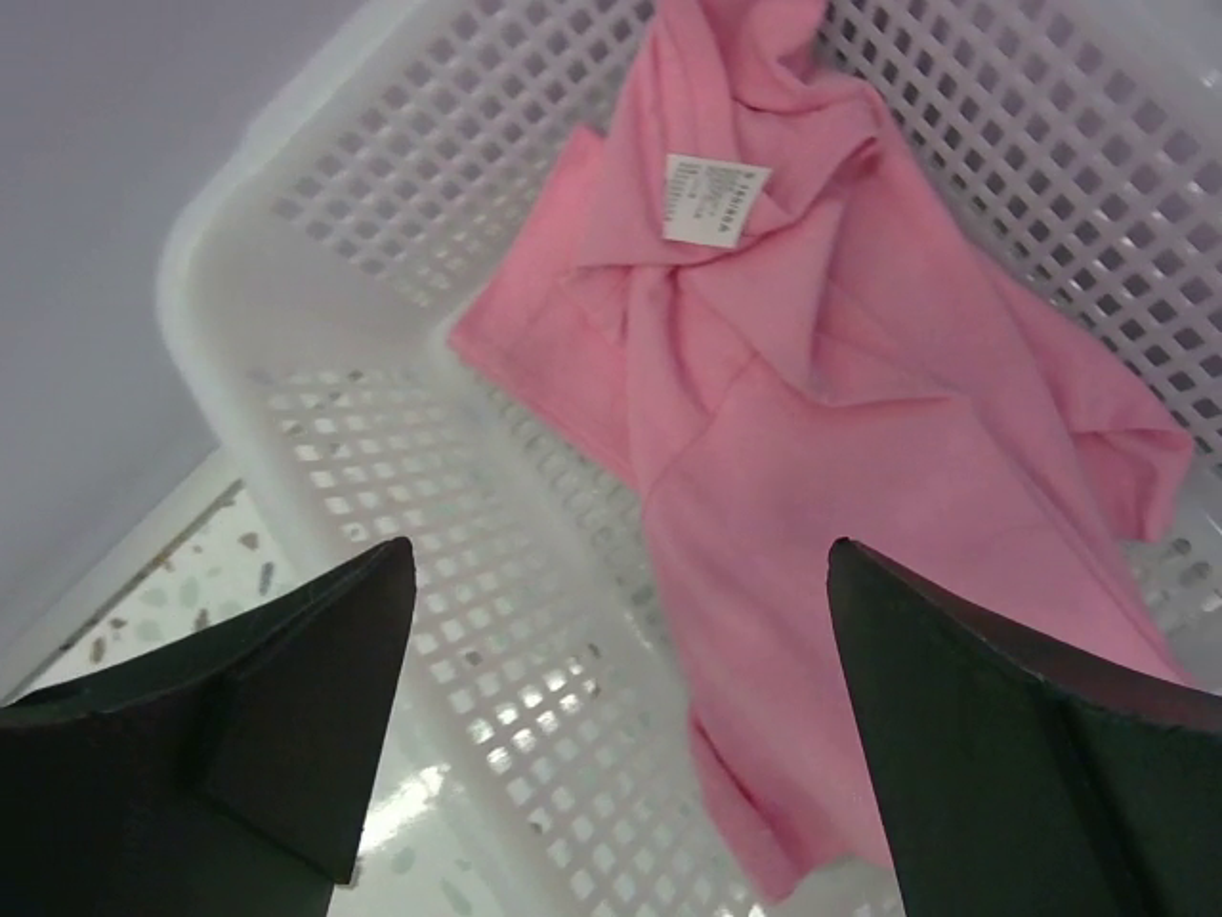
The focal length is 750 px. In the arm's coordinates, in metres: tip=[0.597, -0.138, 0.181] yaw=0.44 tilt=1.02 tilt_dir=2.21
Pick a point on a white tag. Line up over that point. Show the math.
White tag: at (711, 195)
Going straight down, the gripper lands at: (726, 560)
Gap right in the image ~ 0.003 m
Gap up in the image ~ 0.118 m
Image right, in the arm's axes = (cos(yaw), sin(yaw)) = (cos(0.44), sin(0.44)) = (0.905, 0.426)
Image up, in the arm's axes = (-sin(yaw), cos(yaw)) = (-0.426, 0.905)
Move = gap right * image right + gap up * image up = 0.003 * (0.905, 0.426) + 0.118 * (-0.426, 0.905) = (-0.048, 0.108) m
Goal = tip + move = (0.597, -0.138) + (-0.048, 0.108) = (0.549, -0.030) m
Distance to move = sqrt((-0.048)**2 + 0.108**2) = 0.118 m
Lined up already (within 0.02 m)? 0.118 >= 0.02, so no
